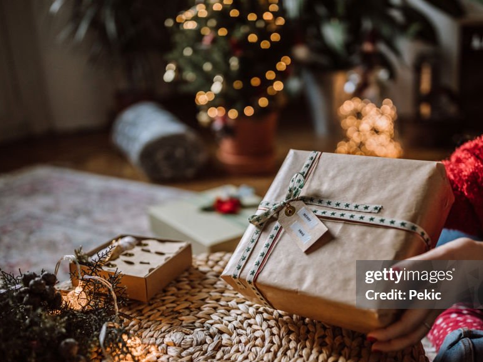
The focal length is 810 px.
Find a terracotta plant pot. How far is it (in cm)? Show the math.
Pixel: (249, 145)
Edges: (228, 170), (277, 114)
Span in pixels = √((277 − 228)² + (170 − 114)²) = 74 px
Actual span ≈ 20.2 cm
Distance = focal length × actual span ÷ span in pixels = 810 × 20.2 ÷ 74 = 221.1 cm
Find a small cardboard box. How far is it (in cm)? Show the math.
Pixel: (144, 265)
Edges: (72, 275), (191, 259)
Span in pixels = √((191 − 72)² + (275 − 259)²) = 120 px
Actual span ≈ 15.9 cm
Distance = focal length × actual span ÷ span in pixels = 810 × 15.9 ÷ 120 = 107.3 cm
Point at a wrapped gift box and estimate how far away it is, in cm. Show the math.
Pixel: (352, 233)
Edges: (239, 291), (445, 171)
Span in pixels = √((445 − 239)² + (291 − 171)²) = 238 px
Actual span ≈ 26.8 cm
Distance = focal length × actual span ÷ span in pixels = 810 × 26.8 ÷ 238 = 91.2 cm
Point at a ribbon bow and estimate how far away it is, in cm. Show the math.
Pixel: (282, 204)
Edges: (256, 225), (303, 179)
Span in pixels = √((303 − 256)² + (225 − 179)²) = 66 px
Actual span ≈ 7.9 cm
Distance = focal length × actual span ÷ span in pixels = 810 × 7.9 ÷ 66 = 97.0 cm
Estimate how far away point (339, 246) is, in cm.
89.8
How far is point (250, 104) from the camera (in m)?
2.11
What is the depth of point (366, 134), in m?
2.30
